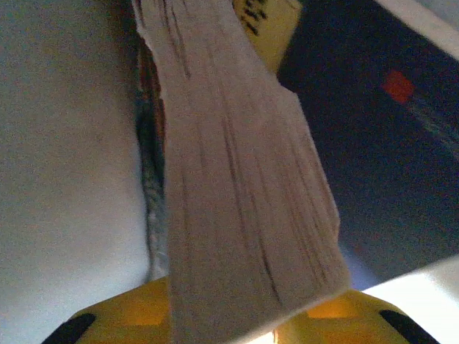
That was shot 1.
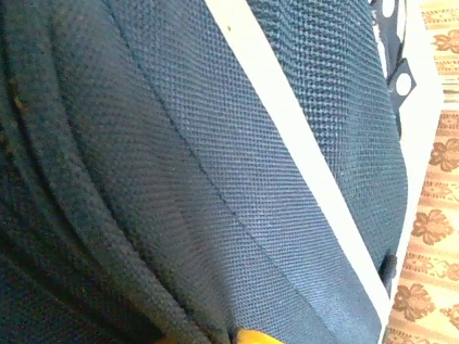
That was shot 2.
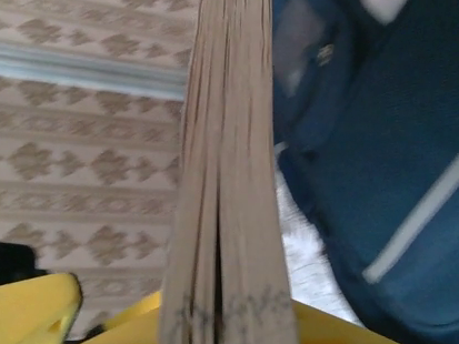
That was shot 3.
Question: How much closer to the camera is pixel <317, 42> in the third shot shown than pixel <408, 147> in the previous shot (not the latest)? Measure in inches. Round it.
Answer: 11 inches

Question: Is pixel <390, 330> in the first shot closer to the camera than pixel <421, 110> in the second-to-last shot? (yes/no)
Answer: Yes

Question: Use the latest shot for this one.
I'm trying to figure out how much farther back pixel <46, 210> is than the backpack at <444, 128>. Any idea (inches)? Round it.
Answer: Approximately 19 inches

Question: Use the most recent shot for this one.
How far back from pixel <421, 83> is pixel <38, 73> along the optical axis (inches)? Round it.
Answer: Approximately 20 inches

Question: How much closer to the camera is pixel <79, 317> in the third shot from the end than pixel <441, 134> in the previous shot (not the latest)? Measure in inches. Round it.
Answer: 30 inches

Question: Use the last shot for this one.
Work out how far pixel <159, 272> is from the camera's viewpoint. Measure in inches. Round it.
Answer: Approximately 30 inches

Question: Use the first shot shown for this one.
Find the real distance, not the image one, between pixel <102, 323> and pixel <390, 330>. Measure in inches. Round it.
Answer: Approximately 2 inches

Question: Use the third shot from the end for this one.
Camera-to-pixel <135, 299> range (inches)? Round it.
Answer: Approximately 3 inches

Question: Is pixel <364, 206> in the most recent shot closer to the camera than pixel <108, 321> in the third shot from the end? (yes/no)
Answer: No

